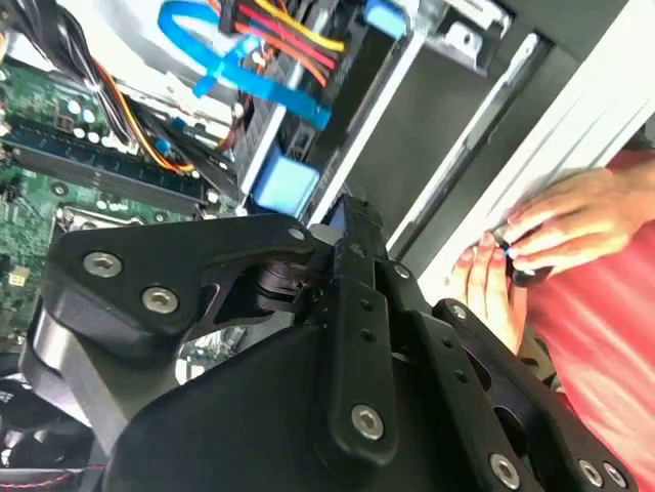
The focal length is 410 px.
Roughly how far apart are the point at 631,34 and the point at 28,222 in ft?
1.779

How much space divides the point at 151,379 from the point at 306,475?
0.102 feet

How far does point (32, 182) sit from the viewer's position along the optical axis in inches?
11.94

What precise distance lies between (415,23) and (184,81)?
0.199 metres

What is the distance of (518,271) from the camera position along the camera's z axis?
447 millimetres

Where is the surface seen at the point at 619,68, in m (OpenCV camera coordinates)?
(0.278, -0.165, 0.379)

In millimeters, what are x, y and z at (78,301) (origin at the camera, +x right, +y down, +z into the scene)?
(-41, 10, 67)

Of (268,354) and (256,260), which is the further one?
(256,260)

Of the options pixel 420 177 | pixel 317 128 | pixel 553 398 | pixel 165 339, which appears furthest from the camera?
pixel 420 177

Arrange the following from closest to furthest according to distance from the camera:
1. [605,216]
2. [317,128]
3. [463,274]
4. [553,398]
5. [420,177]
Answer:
1. [553,398]
2. [317,128]
3. [420,177]
4. [605,216]
5. [463,274]

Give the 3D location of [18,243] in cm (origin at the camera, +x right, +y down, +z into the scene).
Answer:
(-25.2, 0.0, 32.9)

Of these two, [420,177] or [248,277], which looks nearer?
[248,277]

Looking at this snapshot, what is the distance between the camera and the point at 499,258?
0.450 metres

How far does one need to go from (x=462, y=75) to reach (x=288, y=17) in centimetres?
11.3

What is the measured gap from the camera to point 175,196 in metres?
0.325

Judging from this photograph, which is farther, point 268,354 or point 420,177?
point 420,177

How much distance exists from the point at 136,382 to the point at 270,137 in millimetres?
141

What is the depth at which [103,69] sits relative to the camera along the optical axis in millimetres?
228

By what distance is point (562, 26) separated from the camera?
0.160 m

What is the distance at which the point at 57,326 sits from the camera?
0.069 m

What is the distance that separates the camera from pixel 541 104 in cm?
17.8

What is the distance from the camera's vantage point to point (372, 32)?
0.543 ft

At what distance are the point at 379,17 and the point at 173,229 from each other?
0.118m
